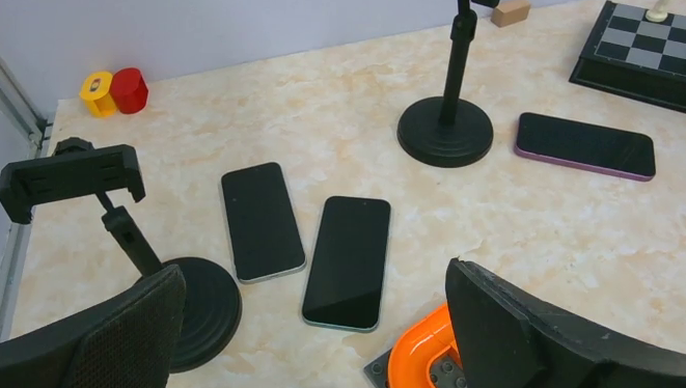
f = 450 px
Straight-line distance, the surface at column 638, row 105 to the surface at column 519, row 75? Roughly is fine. 0.15 metres
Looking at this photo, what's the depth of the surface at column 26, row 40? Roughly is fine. 0.57 metres
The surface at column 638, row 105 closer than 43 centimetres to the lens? no
